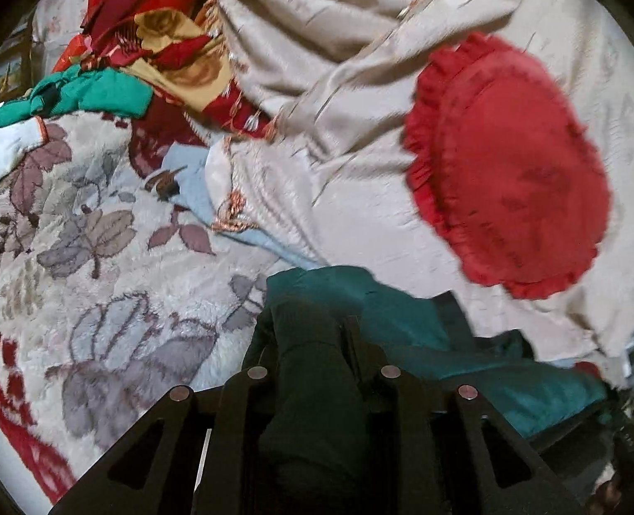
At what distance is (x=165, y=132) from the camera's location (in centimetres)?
32.0

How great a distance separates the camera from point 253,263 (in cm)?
23.7

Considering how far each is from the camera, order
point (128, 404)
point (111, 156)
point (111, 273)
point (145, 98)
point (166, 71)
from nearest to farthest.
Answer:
point (128, 404) < point (111, 273) < point (111, 156) < point (145, 98) < point (166, 71)

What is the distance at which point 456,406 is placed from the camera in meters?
0.056

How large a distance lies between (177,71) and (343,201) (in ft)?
1.415

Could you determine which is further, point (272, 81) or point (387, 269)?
point (272, 81)

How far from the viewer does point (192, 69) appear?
363mm

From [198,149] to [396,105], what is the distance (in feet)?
0.923

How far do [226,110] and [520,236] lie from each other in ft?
1.621

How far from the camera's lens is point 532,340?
0.307 meters

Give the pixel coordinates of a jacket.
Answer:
[405, 325]

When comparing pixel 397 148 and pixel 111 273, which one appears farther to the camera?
pixel 397 148

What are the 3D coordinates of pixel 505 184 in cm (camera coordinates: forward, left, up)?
(25.0, -23.7, 9.4)

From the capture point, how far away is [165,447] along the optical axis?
0.136ft

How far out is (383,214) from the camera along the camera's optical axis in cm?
33.6

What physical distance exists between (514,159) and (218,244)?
36.2 centimetres

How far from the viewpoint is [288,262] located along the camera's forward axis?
0.264m

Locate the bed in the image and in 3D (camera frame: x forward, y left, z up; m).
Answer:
[115,283], at (0.172, 0.176, -0.021)

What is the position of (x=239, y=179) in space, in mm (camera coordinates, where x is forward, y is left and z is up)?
(252, 81, 82)
